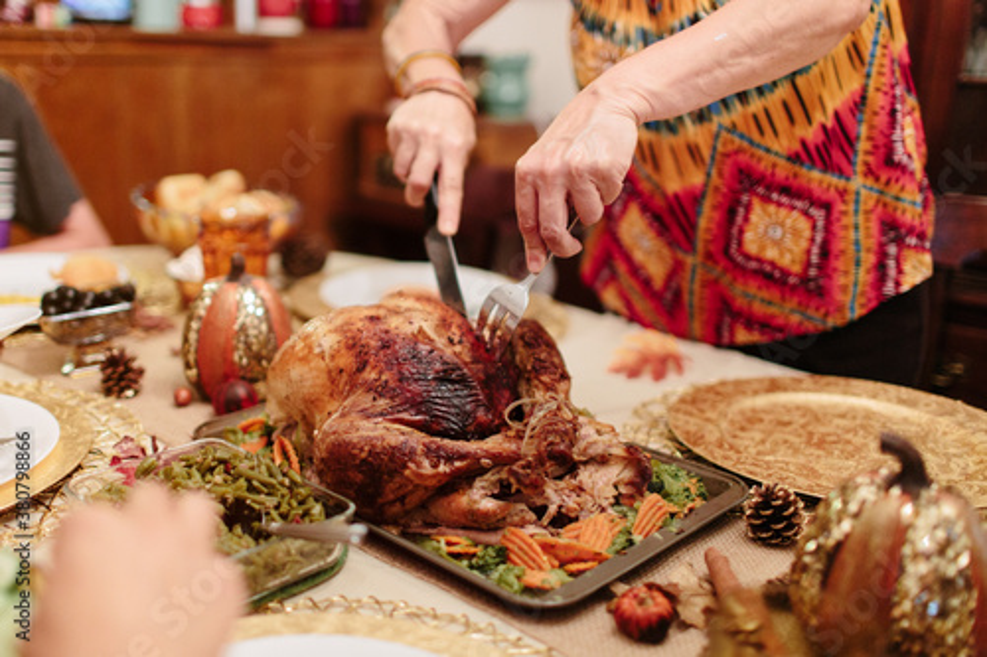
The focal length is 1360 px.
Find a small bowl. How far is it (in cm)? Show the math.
Pixel: (188, 223)
Edge pixels: (137, 219), (299, 221)
Size in the image = sqrt((299 - 137)**2 + (221 - 219)**2) = 162 px
Actual size ~ 22.3 cm
Depth = focal length * actual size / size in the image = 1360 * 22.3 / 162 = 187.2 cm
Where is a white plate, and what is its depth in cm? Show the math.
Pixel: (322, 646)
Edge pixels: (229, 646), (435, 654)
Size in the image = sqrt((435 - 229)**2 + (654 - 646)**2) = 206 px
Actual size ~ 13.5 cm
Depth = focal length * actual size / size in the image = 1360 * 13.5 / 206 = 89.1 cm
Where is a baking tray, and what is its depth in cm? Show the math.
Pixel: (589, 579)
Edge pixels: (198, 437), (743, 500)
Size in the image = sqrt((743 - 198)**2 + (500 - 437)**2) = 549 px
Actual size ~ 43.1 cm
Depth = focal length * actual size / size in the image = 1360 * 43.1 / 549 = 106.8 cm
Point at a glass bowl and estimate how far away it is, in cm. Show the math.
Pixel: (267, 555)
Edge pixels: (77, 476), (338, 569)
Size in the image = sqrt((338 - 77)**2 + (569 - 476)**2) = 277 px
Actual size ~ 20.5 cm
Depth = focal length * actual size / size in the image = 1360 * 20.5 / 277 = 100.6 cm
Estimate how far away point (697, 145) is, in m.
1.649
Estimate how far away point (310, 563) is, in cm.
101.6
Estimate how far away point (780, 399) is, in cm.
141.5
